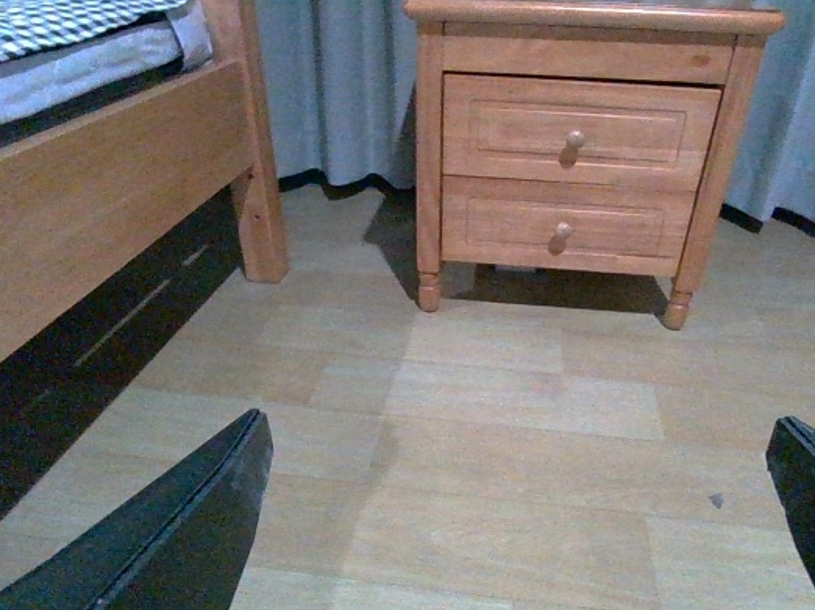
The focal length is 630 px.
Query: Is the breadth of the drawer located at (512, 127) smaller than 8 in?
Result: yes
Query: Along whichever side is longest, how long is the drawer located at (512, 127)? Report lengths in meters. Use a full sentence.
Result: From one end to the other, the drawer located at (512, 127) is roughly 0.363 m.
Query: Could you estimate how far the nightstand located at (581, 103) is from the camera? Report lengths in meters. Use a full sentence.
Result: The estimated depth of the nightstand located at (581, 103) from the camera is 0.842 m.
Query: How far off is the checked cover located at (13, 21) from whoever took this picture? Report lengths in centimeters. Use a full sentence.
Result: The checked cover located at (13, 21) lies at roughly 57.5 cm from the camera.
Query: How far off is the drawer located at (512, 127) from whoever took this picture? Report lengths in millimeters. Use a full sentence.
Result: Measured from the camera, the drawer located at (512, 127) is 868 mm away.
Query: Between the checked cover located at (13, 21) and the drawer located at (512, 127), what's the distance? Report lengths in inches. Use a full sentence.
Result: A straight line from the checked cover located at (13, 21) to the drawer located at (512, 127) would be 22.4 in long.
